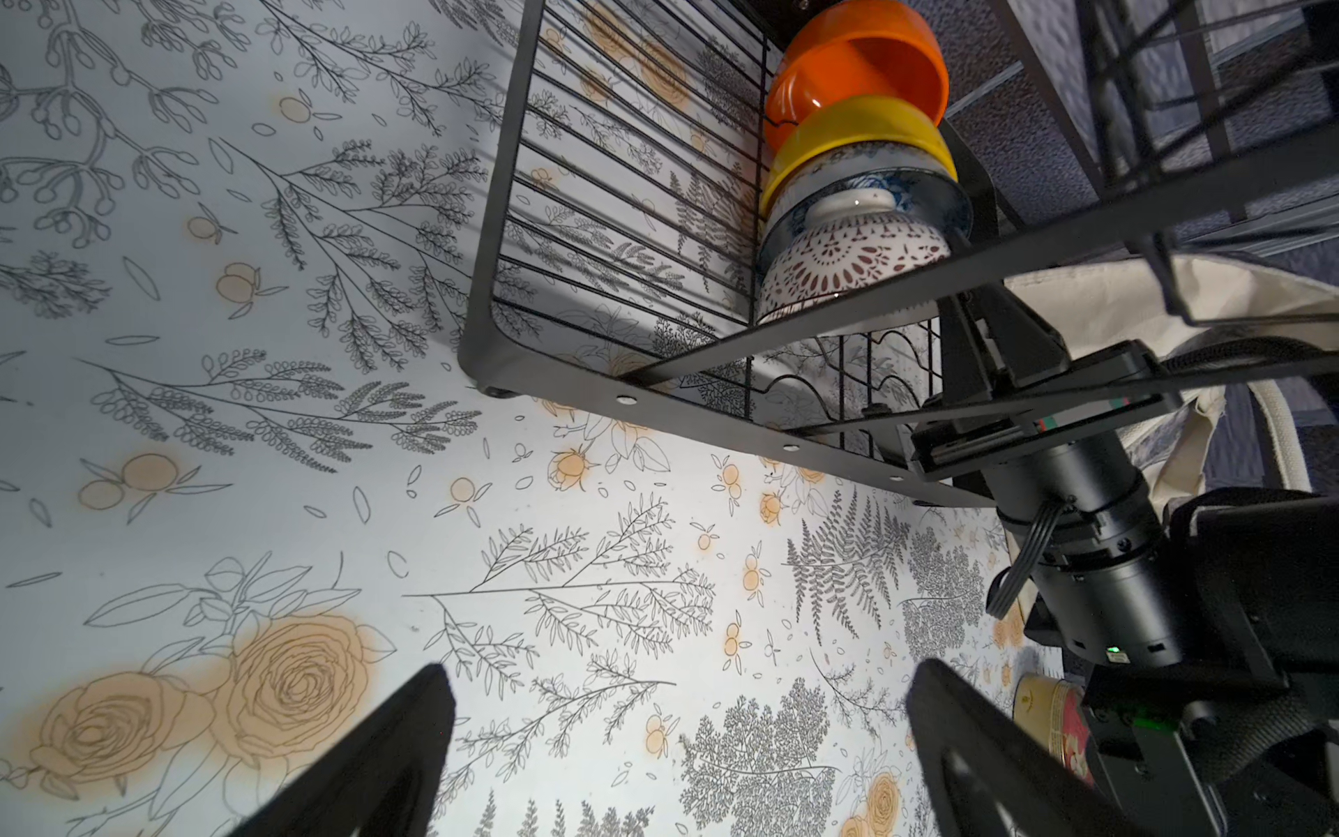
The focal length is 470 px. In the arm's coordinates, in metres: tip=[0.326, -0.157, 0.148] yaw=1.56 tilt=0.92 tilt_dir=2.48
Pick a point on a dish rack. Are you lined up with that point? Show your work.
Dish rack: at (611, 326)
Going straight down, the gripper lands at: (484, 603)
Error right in the image: about 0.053 m
Error up in the image: about 0.125 m
Image right, in the arm's axes = (cos(yaw), sin(yaw)) = (cos(1.56), sin(1.56)) = (0.011, 1.000)
Image up, in the arm's axes = (-sin(yaw), cos(yaw)) = (-1.000, 0.011)
Move = error right * image right + error up * image up = 0.053 * (0.011, 1.000) + 0.125 * (-1.000, 0.011) = (-0.124, 0.054) m
New position = tip + move = (0.326, -0.157) + (-0.124, 0.054) = (0.202, -0.103) m
Length of the move = sqrt((-0.124)^2 + 0.054^2) = 0.135 m
Lined up (within 0.02 m)? 0.135 >= 0.02, so no
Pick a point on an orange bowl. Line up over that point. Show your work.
Orange bowl: at (867, 47)
Going straight down, the gripper lands at: (484, 603)
Error right in the image: about 0.167 m
Error up in the image: about 0.288 m
Image right, in the arm's axes = (cos(yaw), sin(yaw)) = (cos(1.56), sin(1.56)) = (0.011, 1.000)
Image up, in the arm's axes = (-sin(yaw), cos(yaw)) = (-1.000, 0.011)
Move = error right * image right + error up * image up = 0.167 * (0.011, 1.000) + 0.288 * (-1.000, 0.011) = (-0.286, 0.170) m
New position = tip + move = (0.326, -0.157) + (-0.286, 0.170) = (0.040, 0.013) m
Length of the move = sqrt((-0.286)^2 + 0.170^2) = 0.333 m
Lined up already (within 0.02 m)? 0.333 >= 0.02, so no
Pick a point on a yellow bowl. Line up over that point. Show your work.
Yellow bowl: at (862, 117)
Going straight down, the gripper lands at: (484, 603)
Error right in the image: about 0.139 m
Error up in the image: about 0.221 m
Image right, in the arm's axes = (cos(yaw), sin(yaw)) = (cos(1.56), sin(1.56)) = (0.011, 1.000)
Image up, in the arm's axes = (-sin(yaw), cos(yaw)) = (-1.000, 0.011)
Move = error right * image right + error up * image up = 0.139 * (0.011, 1.000) + 0.221 * (-1.000, 0.011) = (-0.219, 0.141) m
New position = tip + move = (0.326, -0.157) + (-0.219, 0.141) = (0.107, -0.016) m
Length of the move = sqrt((-0.219)^2 + 0.141^2) = 0.260 m
Lined up already (within 0.02 m)? 0.260 >= 0.02, so no
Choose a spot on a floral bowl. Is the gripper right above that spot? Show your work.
Floral bowl: at (858, 251)
Going straight down, the gripper lands at: (484, 603)
Error right in the image: about 0.125 m
Error up in the image: about 0.145 m
Image right, in the arm's axes = (cos(yaw), sin(yaw)) = (cos(1.56), sin(1.56)) = (0.011, 1.000)
Image up, in the arm's axes = (-sin(yaw), cos(yaw)) = (-1.000, 0.011)
Move = error right * image right + error up * image up = 0.125 * (0.011, 1.000) + 0.145 * (-1.000, 0.011) = (-0.144, 0.127) m
New position = tip + move = (0.326, -0.157) + (-0.144, 0.127) = (0.182, -0.030) m
Length of the move = sqrt((-0.144)^2 + 0.127^2) = 0.192 m
Lined up (within 0.02 m)? 0.192 >= 0.02, so no
